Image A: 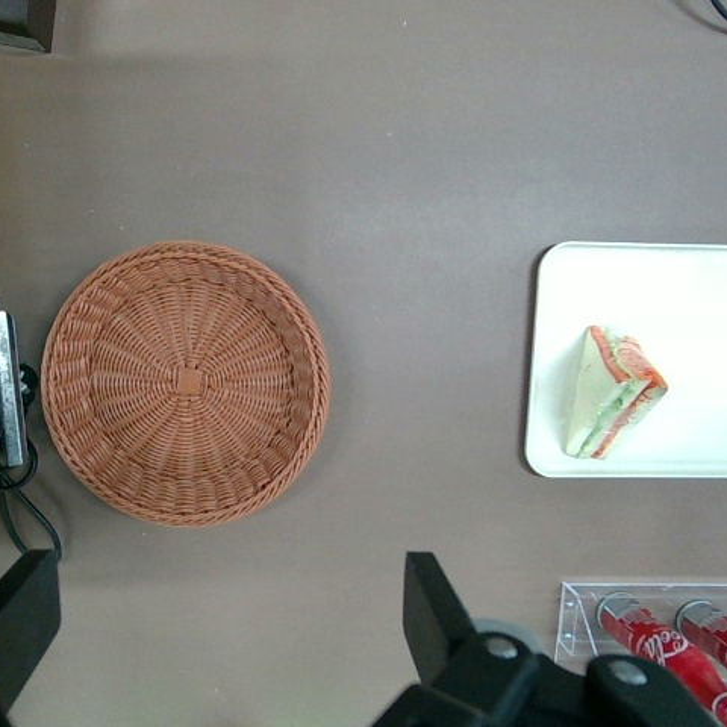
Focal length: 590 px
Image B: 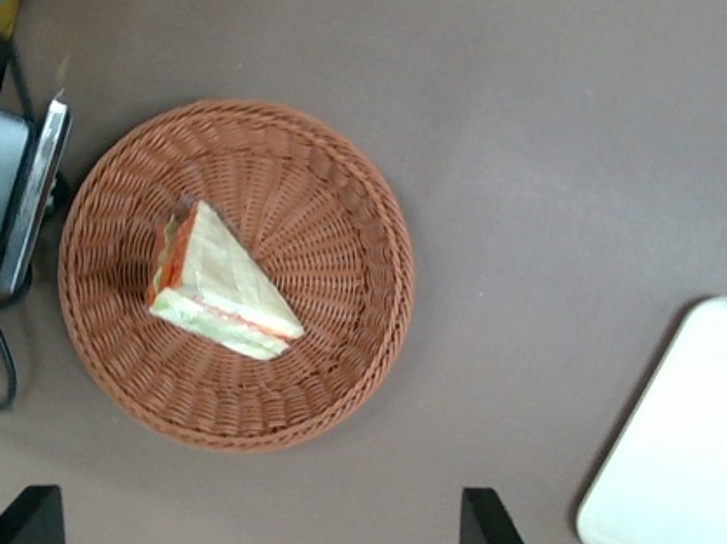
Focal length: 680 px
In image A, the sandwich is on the right.
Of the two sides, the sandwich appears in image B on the left.
